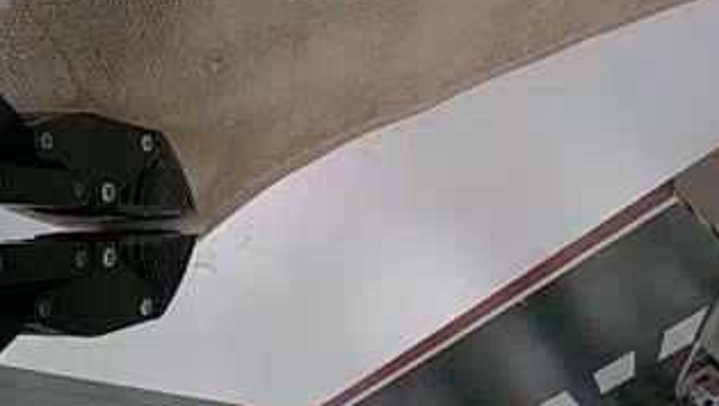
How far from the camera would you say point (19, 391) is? About 65.5 inches from the camera.
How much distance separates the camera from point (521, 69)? It's roughly 12.6 inches from the lens.
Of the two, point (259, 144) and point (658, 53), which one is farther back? I'd go with point (658, 53).
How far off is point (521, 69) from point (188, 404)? 92.5 inches or so.
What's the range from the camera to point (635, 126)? It's roughly 16.5 inches from the lens.
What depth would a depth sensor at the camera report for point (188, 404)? It's 88.2 inches away.
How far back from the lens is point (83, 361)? Estimated at 13.5 inches.
